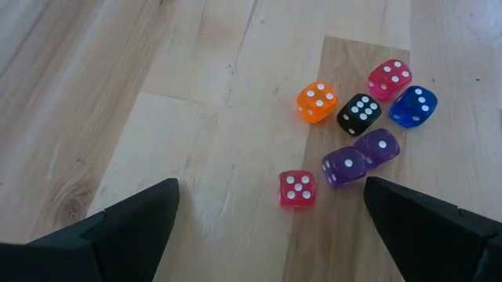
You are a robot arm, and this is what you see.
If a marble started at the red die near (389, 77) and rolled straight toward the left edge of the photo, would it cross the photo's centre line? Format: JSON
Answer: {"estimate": "yes"}
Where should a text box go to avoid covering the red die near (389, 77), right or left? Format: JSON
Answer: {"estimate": "left"}
